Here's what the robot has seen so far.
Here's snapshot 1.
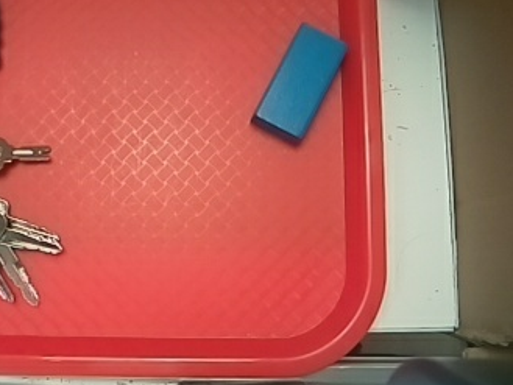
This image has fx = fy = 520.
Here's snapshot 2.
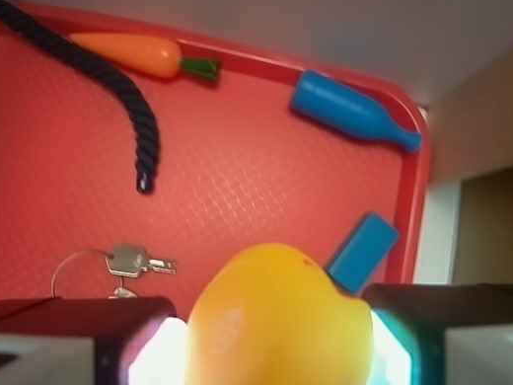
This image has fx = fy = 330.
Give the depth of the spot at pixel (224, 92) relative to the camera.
27.6 centimetres
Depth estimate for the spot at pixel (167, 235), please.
25.4 centimetres
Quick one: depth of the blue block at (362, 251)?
25.5 centimetres
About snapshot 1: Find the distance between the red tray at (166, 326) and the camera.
27.5 centimetres
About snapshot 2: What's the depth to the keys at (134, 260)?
24.1 centimetres
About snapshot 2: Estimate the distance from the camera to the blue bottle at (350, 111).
25.9 centimetres
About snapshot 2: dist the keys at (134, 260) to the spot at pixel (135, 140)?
9.3 centimetres
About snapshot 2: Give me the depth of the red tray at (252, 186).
26.6 centimetres
